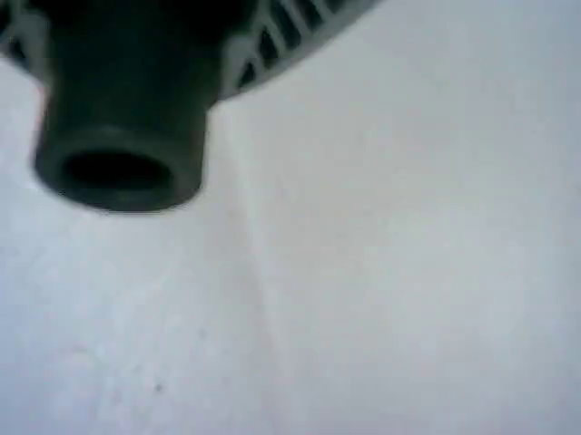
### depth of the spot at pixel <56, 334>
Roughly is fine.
255 mm

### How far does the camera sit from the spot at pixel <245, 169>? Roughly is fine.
233 mm

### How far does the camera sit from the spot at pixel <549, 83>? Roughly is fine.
200 mm

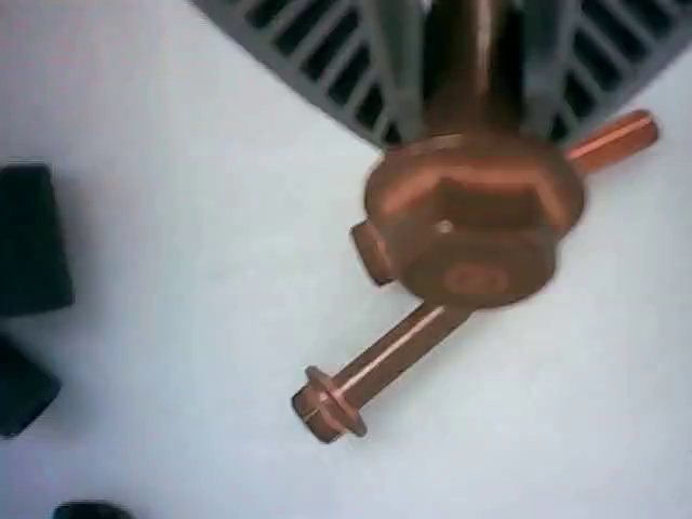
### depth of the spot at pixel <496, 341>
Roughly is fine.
253 mm

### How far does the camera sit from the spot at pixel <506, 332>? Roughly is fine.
254 mm

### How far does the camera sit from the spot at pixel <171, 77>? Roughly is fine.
269 mm

